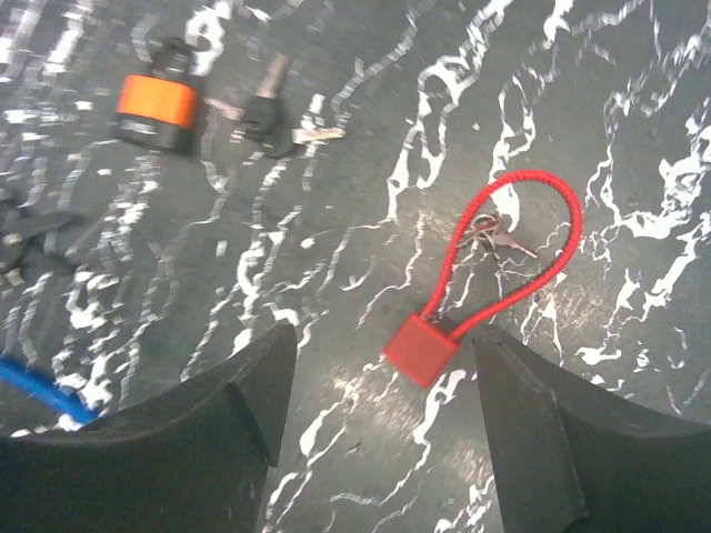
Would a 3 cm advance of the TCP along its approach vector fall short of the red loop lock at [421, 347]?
yes
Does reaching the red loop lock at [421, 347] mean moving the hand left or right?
right
